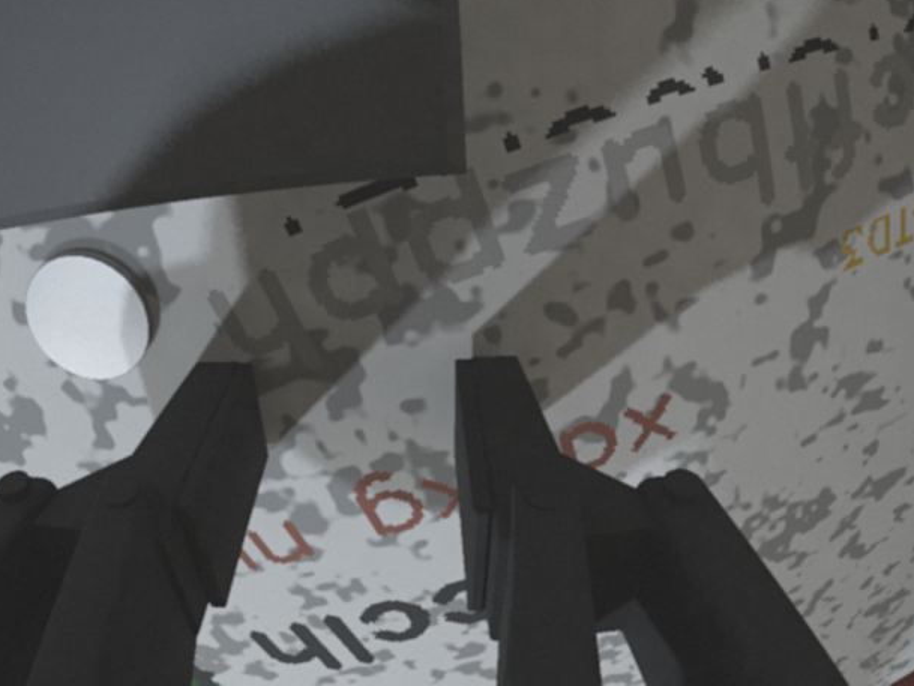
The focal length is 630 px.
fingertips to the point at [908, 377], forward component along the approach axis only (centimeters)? Around 0.8 cm forward.
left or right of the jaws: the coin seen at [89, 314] Hmm, left.
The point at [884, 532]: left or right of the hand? Should be right.
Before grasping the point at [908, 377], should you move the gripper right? yes
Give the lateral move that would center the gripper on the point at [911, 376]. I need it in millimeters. 116 mm to the right, more or less.
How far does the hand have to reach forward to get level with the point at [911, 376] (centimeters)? That'd be 0.8 cm.
